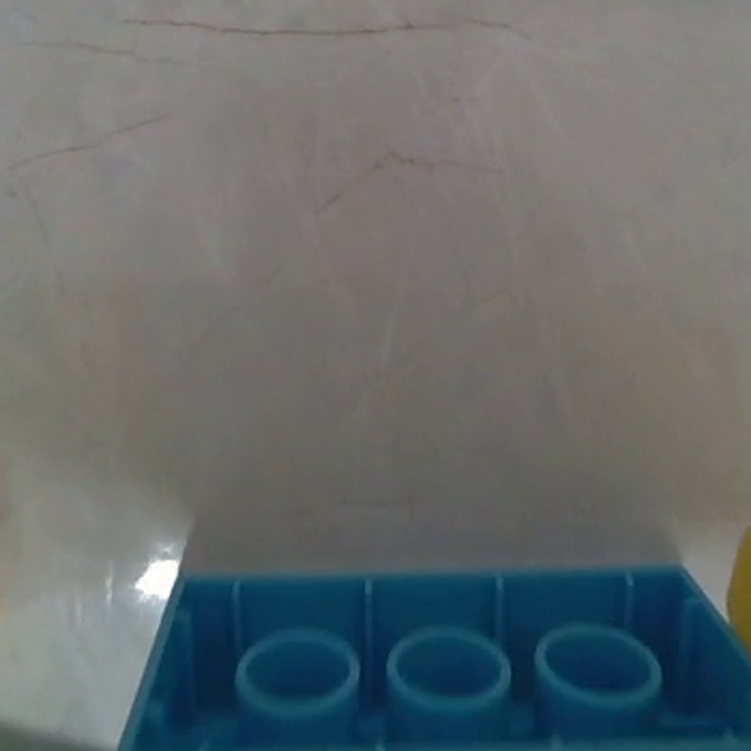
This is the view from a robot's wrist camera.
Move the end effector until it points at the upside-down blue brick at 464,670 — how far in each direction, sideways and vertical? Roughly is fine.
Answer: 1 cm right and 1 cm down
